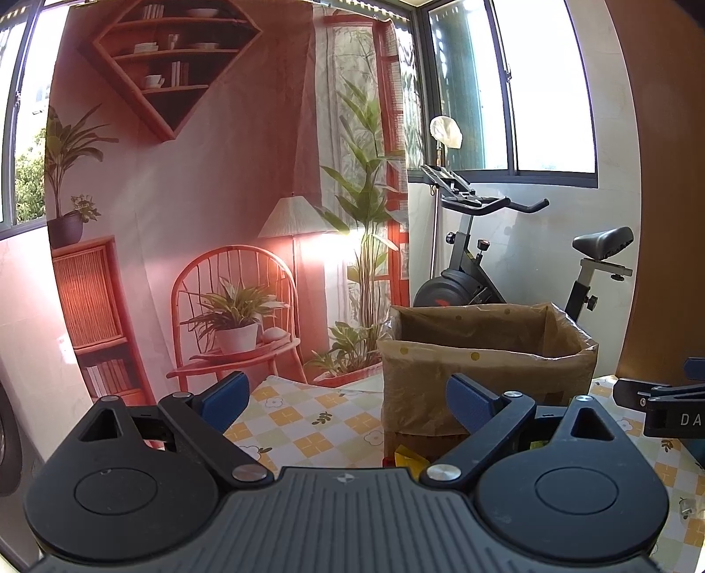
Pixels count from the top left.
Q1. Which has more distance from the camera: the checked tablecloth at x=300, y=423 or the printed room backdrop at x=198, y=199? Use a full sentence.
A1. Measured from the camera, the farther of the printed room backdrop at x=198, y=199 and the checked tablecloth at x=300, y=423 is the printed room backdrop.

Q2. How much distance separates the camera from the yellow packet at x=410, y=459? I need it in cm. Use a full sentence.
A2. The estimated depth of the yellow packet at x=410, y=459 from the camera is 42.0 centimeters.

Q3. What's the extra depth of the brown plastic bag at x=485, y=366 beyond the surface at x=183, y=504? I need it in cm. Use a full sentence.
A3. The distance from the camera to the brown plastic bag at x=485, y=366 exceeds that to the surface at x=183, y=504 by 32.1 centimeters.

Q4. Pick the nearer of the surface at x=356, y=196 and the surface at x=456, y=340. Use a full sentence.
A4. From the camera's viewpoint, the closer of the surface at x=356, y=196 and the surface at x=456, y=340 is the surface at x=456, y=340.

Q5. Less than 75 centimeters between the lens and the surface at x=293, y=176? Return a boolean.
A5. False

